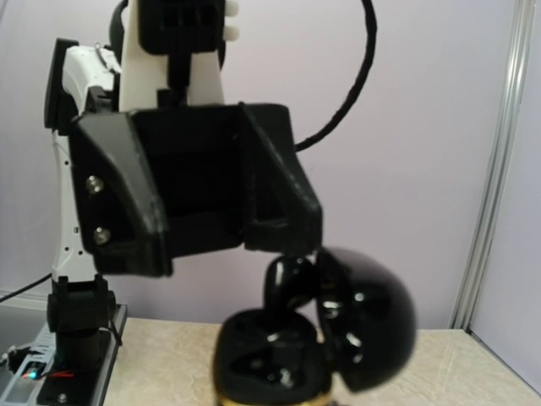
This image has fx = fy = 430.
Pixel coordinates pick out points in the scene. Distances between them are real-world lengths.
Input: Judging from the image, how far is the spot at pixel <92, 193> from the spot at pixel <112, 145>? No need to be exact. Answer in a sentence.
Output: The distance is about 26 millimetres.
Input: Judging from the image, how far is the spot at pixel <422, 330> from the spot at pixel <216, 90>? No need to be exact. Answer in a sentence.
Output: The distance is about 821 millimetres.
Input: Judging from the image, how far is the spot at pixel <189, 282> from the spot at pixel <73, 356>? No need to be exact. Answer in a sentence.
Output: The distance is about 295 millimetres.
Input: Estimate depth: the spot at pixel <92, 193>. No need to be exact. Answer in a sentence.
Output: It's 160 millimetres away.
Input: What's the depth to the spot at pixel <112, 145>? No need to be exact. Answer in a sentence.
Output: It's roughly 145 millimetres from the lens.
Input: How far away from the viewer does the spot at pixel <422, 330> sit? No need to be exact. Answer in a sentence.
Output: The depth is 866 millimetres.
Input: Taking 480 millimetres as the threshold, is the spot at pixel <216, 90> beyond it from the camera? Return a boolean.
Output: False
